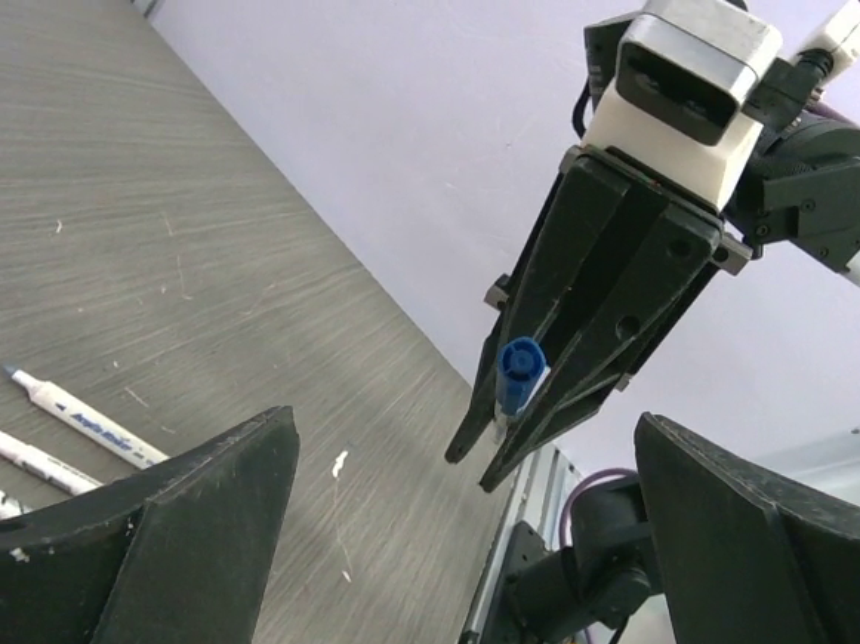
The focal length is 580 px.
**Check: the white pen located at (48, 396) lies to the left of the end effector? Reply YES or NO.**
YES.

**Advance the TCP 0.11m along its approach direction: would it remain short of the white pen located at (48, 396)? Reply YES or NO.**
NO.

